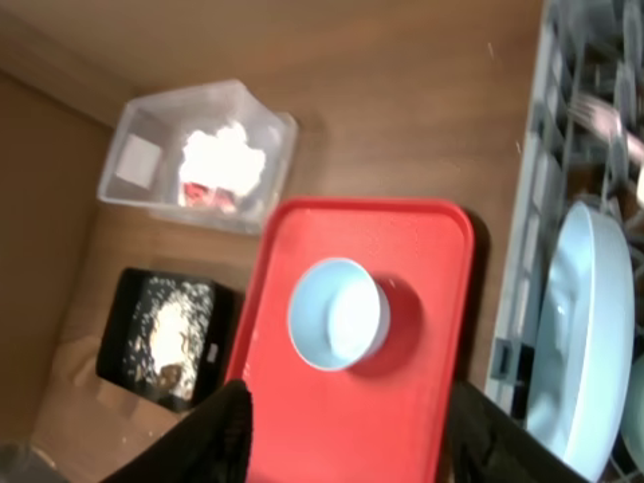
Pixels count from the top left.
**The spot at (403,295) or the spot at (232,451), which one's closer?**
Pretty sure it's the spot at (232,451).

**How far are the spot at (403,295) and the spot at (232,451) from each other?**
Roughly 0.398 m.

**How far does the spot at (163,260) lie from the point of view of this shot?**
The spot at (163,260) sits about 0.772 m away.

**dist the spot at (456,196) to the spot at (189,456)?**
My estimate is 0.437 m.

